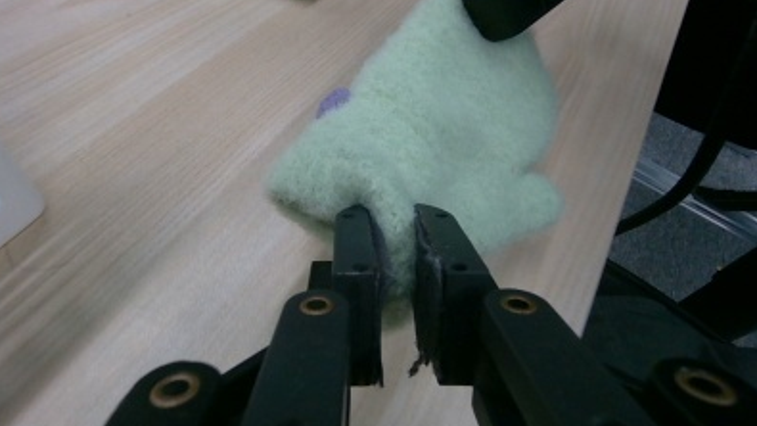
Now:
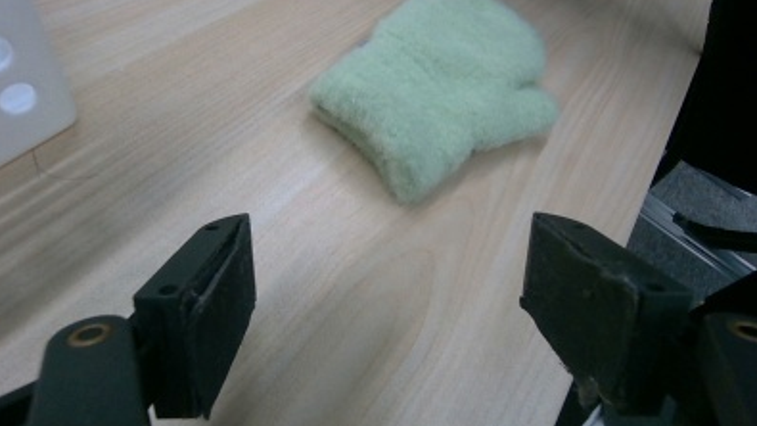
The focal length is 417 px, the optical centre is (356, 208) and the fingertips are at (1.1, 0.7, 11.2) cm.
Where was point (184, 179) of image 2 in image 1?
[155, 254]
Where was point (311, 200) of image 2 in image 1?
[282, 257]
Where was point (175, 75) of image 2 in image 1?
[139, 146]
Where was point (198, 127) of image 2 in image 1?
[165, 197]
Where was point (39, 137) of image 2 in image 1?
[8, 233]
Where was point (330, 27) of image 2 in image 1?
[290, 71]
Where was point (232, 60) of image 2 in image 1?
[195, 121]
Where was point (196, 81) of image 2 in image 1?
[160, 149]
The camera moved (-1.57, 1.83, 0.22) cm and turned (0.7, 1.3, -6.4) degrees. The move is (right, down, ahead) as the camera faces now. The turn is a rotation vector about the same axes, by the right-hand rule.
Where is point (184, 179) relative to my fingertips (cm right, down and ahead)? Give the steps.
Same point in image 1: (155, 254)
Lens distortion: small
Corrected for the turn = (155, 254) rotated by (-0.7, -1.3, 6.4) degrees = (139, 236)
Shift in y = 236 - 179 = 57 px
Pixels from centre = 236 - 208 = 28 px
Depth = (focal length * move down - pixels from centre * move ahead) / shift = (417 * 1.83 - 28 * 0.22) / 57 = (763.11 - 6.16) / 57 = 756.95 / 57 = 13.3 cm
Right of the camera = (x - centre x) * depth / focal length = (184 - 356) * 13.3 / 417 = -5.5 cm
Down from the camera = (y - centre y) * depth / focal length = (179 - 208) * 13.3 / 417 = -0.9 cm
Offset = (right, down, depth) - fingertips = (-5.5, -0.9, 13.3) - (1.1, 0.7, 11.2) = (-6.6, -1.6, 2.1) cm
Is that point where the fingertips would close? no
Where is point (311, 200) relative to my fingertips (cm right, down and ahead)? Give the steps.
Same point in image 1: (282, 257)
Lens distortion: small
Corrected for the turn = (282, 257) rotated by (-0.7, -1.3, 6.4) degrees = (267, 253)
Shift in y = 253 - 200 = 53 px
Pixels from centre = 253 - 208 = 45 px
Depth = (focal length * move down - pixels from centre * move ahead) / shift = (417 * 1.83 - 45 * 0.22) / 53 = (763.11 - 9.9) / 53 = 753.21 / 53 = 14.2 cm
Right of the camera = (x - centre x) * depth / focal length = (311 - 356) * 14.2 / 417 = -1.5 cm
Down from the camera = (y - centre y) * depth / focal length = (200 - 208) * 14.2 / 417 = -0.3 cm
Offset = (right, down, depth) - fingertips = (-1.5, -0.3, 14.2) - (1.1, 0.7, 11.2) = (-2.6, -1.0, 3.0) cm
Is that point where the fingertips would close? no
